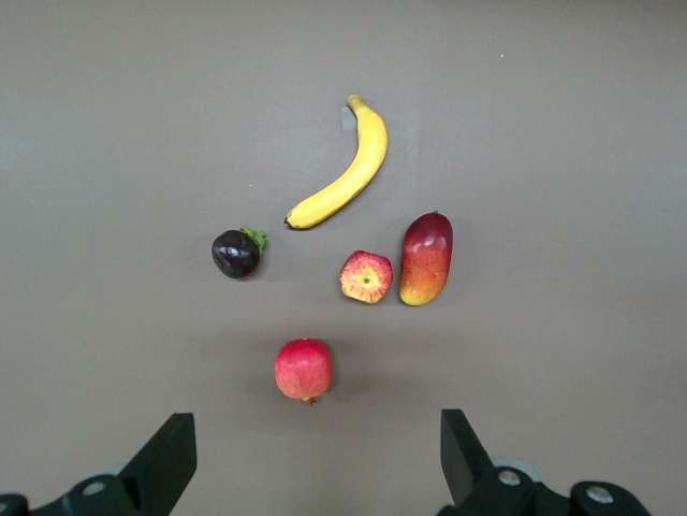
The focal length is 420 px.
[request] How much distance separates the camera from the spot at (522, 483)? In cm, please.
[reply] Approx. 10.1 centimeters.
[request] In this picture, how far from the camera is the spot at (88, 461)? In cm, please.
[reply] Approx. 59.9 centimeters.
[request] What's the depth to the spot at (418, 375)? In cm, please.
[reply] Approx. 58.3 centimeters.
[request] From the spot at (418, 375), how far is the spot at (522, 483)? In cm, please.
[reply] Approx. 49.6 centimeters.
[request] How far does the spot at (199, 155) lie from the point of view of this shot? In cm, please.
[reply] Approx. 55.5 centimeters.
